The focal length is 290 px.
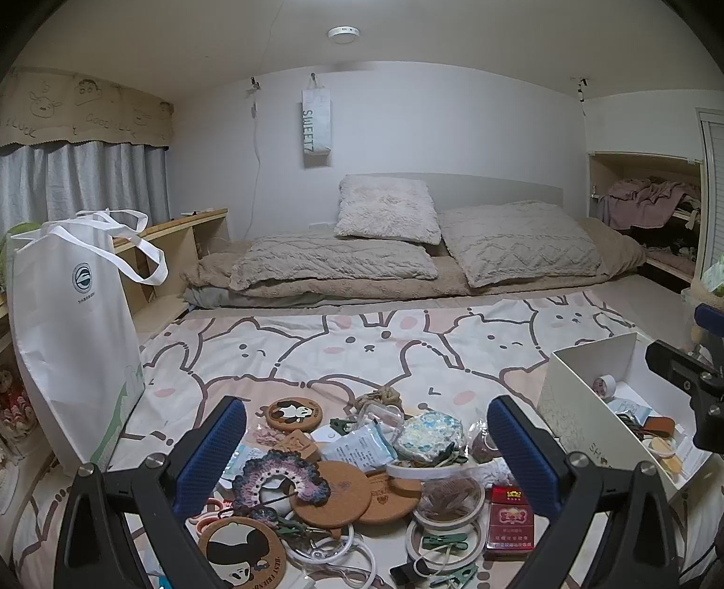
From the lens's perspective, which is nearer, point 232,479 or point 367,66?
point 232,479

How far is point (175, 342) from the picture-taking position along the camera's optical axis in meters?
0.636

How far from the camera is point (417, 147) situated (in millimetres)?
1149

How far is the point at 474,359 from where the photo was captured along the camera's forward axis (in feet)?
1.824

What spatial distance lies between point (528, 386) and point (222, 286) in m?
0.877

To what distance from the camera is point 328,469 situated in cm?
30.4

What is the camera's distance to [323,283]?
0.870 m

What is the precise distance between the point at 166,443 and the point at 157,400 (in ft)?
0.422

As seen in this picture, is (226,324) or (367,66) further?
(367,66)

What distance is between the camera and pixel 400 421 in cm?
37.6

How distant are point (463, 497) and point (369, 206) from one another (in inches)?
36.93

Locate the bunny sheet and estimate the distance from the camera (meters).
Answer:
[367,351], 0.629 meters

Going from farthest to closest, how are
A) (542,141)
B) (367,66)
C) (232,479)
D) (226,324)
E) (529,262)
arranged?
(542,141) > (367,66) > (529,262) > (226,324) > (232,479)

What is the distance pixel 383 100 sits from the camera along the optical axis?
3.488 feet

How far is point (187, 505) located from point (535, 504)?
0.105 m

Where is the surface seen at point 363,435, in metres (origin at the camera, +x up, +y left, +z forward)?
(-0.188, -0.002, 0.354)

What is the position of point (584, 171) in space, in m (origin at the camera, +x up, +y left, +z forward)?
(0.737, -1.261, 1.176)

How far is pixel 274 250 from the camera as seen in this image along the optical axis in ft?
2.911

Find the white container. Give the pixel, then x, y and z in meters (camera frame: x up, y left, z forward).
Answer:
(602, 407), at (-0.131, -0.295, 0.240)
